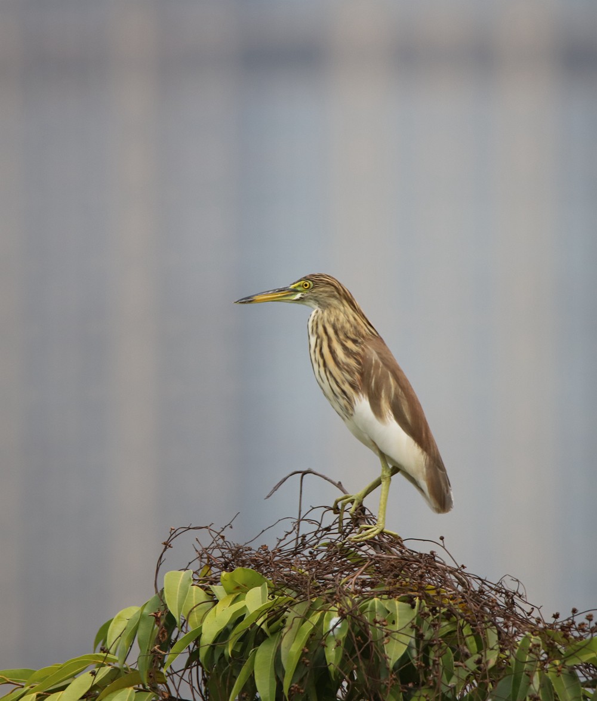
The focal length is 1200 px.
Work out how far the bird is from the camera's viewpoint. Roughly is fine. 128 cm.
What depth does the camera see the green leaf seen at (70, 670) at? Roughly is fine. 110 cm.
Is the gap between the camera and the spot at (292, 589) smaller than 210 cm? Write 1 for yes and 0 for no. 1
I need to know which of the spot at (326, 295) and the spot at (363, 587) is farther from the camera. The spot at (326, 295).
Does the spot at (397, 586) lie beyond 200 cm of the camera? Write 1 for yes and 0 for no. 0
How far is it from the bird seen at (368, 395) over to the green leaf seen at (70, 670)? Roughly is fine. 41 cm.
